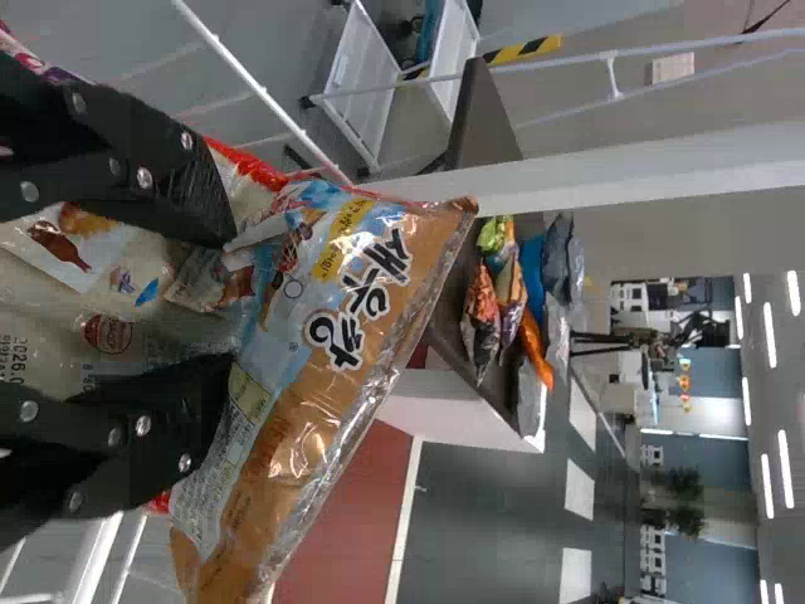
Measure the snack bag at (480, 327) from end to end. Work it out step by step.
True span ≈ 25.9 cm
Edge pixels: (480, 263), (480, 381)
Span in pixels = 381 − 263 = 118 px
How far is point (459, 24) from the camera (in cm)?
179.5
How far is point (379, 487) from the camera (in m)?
2.119
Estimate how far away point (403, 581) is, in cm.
222.9
